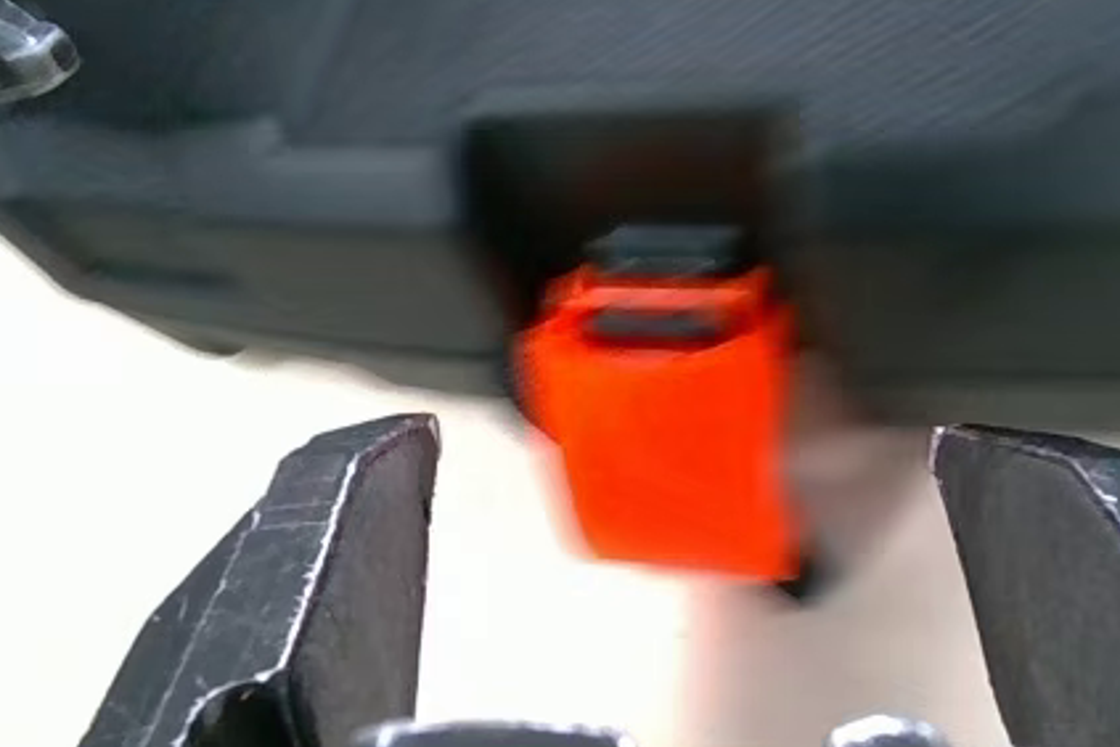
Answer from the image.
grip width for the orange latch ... 0.026 m
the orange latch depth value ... 0.110 m
